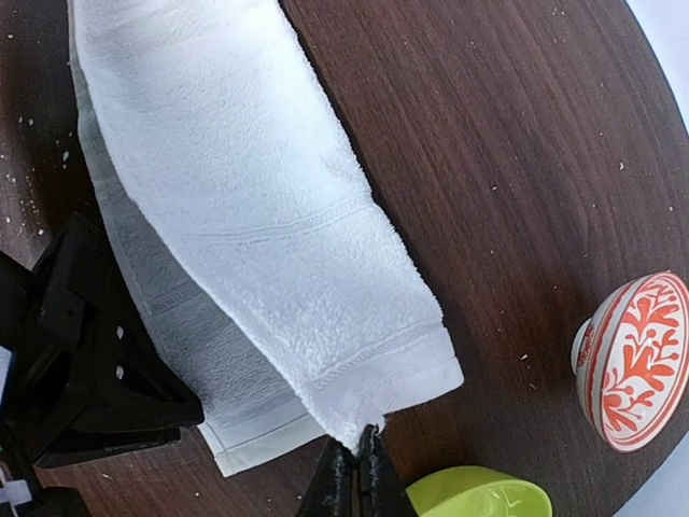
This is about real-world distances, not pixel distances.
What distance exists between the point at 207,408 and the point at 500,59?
0.276 meters

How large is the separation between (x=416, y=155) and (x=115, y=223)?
0.541ft

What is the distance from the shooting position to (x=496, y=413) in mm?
203

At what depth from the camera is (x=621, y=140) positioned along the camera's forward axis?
0.229 metres

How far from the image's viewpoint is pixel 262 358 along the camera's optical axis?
175mm

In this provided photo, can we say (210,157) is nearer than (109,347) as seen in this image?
No

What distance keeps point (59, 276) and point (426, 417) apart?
0.191 meters

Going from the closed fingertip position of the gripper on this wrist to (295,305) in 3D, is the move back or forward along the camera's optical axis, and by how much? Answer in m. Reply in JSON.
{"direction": "forward", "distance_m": 0.077}

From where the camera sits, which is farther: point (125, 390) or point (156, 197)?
point (156, 197)

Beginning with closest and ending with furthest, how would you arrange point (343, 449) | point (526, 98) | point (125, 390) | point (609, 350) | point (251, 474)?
point (343, 449)
point (125, 390)
point (609, 350)
point (251, 474)
point (526, 98)

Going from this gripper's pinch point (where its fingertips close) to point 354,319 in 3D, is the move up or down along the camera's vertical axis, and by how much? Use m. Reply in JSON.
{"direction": "up", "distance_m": 0.025}

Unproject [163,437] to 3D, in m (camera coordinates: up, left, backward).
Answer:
(-0.087, 0.090, -0.145)

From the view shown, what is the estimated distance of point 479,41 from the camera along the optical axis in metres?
0.203

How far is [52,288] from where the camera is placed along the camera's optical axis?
80mm

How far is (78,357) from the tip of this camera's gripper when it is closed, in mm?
94

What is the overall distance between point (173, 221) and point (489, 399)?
203 millimetres

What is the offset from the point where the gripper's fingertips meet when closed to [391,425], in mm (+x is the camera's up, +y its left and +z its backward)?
(-41, -22, -97)

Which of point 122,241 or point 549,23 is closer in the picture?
point 122,241

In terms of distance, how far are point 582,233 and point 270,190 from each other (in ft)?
0.674

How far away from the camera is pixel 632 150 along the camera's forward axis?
0.232 m

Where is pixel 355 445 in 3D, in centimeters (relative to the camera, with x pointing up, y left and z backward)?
(-4.8, -0.2, -8.5)

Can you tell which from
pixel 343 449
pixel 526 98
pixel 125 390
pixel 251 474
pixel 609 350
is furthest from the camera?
pixel 526 98

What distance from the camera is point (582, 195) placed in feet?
0.715

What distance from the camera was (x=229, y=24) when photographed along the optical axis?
16.5 centimetres

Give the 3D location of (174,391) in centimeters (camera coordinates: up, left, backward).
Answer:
(-6.4, 8.3, -15.2)

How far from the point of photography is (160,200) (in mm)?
157

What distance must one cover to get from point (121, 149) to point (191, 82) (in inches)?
1.94
